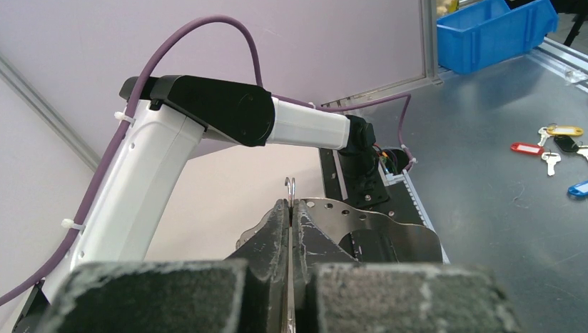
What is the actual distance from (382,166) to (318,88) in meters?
0.33

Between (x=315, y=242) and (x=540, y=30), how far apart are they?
3.020 feet

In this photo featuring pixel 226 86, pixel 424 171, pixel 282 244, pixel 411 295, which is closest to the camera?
pixel 411 295

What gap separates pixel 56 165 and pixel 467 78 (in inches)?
43.76

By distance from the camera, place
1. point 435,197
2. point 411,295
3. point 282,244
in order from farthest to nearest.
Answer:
1. point 435,197
2. point 282,244
3. point 411,295

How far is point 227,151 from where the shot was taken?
2.833 ft

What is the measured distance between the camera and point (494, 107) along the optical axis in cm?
64.0

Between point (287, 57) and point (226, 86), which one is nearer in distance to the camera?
point (226, 86)

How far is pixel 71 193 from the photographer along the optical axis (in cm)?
86.8

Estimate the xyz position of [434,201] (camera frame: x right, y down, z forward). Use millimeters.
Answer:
(236, 59, 511)

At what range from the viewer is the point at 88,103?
849 millimetres

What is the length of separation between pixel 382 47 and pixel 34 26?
842 millimetres

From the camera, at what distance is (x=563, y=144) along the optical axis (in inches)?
20.04

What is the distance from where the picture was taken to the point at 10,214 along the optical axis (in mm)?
703

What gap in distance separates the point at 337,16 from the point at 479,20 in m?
0.41

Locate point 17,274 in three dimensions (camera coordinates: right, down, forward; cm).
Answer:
(-62.3, 24.4, 68.5)

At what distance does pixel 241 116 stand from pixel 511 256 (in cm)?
39.8

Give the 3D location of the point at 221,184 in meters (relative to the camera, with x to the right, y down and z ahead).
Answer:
(-0.178, 0.043, 0.755)

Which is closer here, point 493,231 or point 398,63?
point 493,231

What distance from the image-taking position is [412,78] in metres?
0.82

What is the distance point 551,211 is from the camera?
435mm

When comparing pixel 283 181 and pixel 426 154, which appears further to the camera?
pixel 283 181

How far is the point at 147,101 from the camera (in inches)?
10.23
